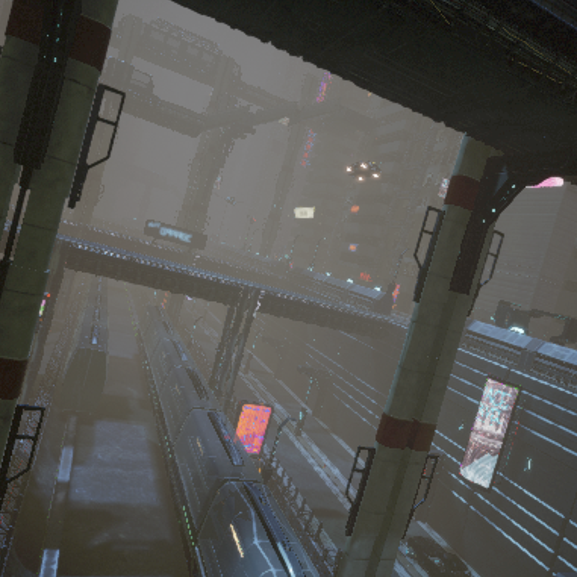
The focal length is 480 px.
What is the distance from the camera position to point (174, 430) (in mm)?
30494

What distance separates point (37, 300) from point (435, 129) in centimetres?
5854

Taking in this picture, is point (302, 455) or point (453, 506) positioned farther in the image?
point (302, 455)

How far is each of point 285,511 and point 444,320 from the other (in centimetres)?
1744

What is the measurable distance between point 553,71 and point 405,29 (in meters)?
3.70

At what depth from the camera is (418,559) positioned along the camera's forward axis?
90.2ft

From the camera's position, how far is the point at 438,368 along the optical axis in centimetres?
1786

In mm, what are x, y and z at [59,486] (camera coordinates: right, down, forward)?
(-12293, 10685, 26382)

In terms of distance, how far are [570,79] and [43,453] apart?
31.9 meters

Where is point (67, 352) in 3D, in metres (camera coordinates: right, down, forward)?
(-22.32, 6.43, 49.42)

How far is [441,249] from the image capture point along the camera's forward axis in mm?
17206

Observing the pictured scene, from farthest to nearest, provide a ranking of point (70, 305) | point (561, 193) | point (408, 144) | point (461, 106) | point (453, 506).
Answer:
point (70, 305), point (408, 144), point (561, 193), point (453, 506), point (461, 106)

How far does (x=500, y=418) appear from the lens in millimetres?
29248

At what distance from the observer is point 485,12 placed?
9926mm

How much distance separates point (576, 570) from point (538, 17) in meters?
25.0

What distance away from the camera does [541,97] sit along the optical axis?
38.6ft

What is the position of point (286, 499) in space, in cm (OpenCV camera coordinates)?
(-6, 1276, 2948)

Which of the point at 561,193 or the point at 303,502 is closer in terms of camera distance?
the point at 303,502

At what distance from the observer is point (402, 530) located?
18.4 meters

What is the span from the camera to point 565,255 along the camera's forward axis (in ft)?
141

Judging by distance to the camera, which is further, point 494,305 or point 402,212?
point 402,212

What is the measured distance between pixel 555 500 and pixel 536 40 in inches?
934

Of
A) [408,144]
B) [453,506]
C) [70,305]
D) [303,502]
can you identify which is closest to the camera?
[303,502]
